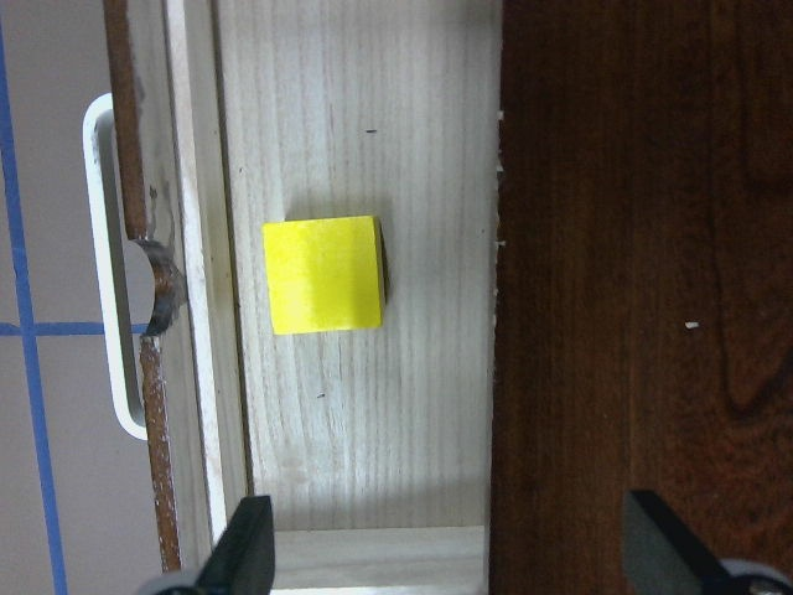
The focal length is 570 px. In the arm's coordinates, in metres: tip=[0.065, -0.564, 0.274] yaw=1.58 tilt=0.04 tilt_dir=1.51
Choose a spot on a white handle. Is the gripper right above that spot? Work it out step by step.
White handle: at (97, 123)
Where the gripper would land: (413, 373)
Offset right in the image ≈ -0.142 m
Offset up in the image ≈ 0.128 m
Image right, in the arm's axes = (cos(yaw), sin(yaw)) = (cos(1.58), sin(1.58)) = (-0.009, 1.000)
Image up, in the arm's axes = (-sin(yaw), cos(yaw)) = (-1.000, -0.009)
Move = offset right × image right + offset up × image up = -0.142 × (-0.009, 1.000) + 0.128 × (-1.000, -0.009) = (-0.127, -0.143) m
Goal = tip + move = (0.065, -0.564) + (-0.127, -0.143) = (-0.062, -0.707) m
Distance to move = √((-0.127)² + (-0.143)²) = 0.191 m
Lined up (within 0.02 m)? 0.191 ≥ 0.02, so no
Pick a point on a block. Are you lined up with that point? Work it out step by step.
Block: at (324, 263)
Where the gripper would land: (413, 373)
Offset right in the image ≈ -0.040 m
Offset up in the image ≈ 0.063 m
Image right, in the arm's axes = (cos(yaw), sin(yaw)) = (cos(1.58), sin(1.58)) = (-0.009, 1.000)
Image up, in the arm's axes = (-sin(yaw), cos(yaw)) = (-1.000, -0.009)
Move = offset right × image right + offset up × image up = -0.040 × (-0.009, 1.000) + 0.063 × (-1.000, -0.009) = (-0.063, -0.041) m
Goal = tip + move = (0.065, -0.564) + (-0.063, -0.041) = (0.002, -0.605) m
Distance to move = √((-0.063)² + (-0.041)²) = 0.075 m
Lined up (within 0.02 m)? 0.075 ≥ 0.02, so no
